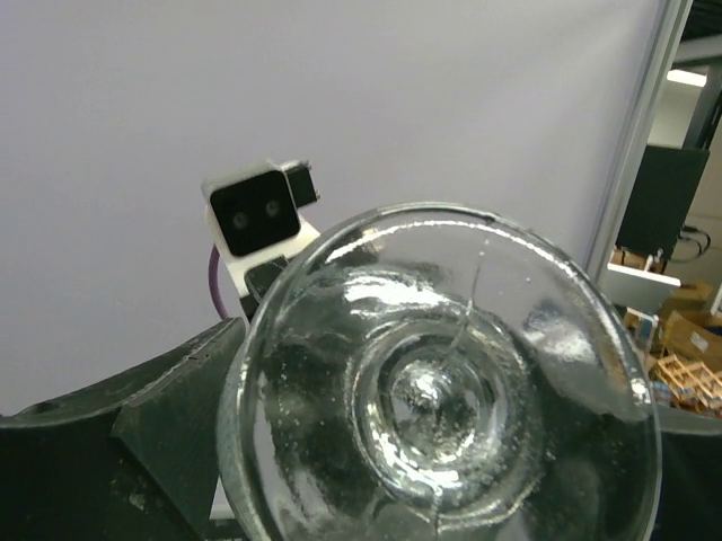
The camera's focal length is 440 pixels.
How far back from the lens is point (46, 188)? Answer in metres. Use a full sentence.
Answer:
Point (46, 188) sits 0.585 m from the camera.
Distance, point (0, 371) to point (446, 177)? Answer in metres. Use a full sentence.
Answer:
The 3D distance between point (0, 371) and point (446, 177) comes to 0.730 m.
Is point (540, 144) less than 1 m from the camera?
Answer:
yes
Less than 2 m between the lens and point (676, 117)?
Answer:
no
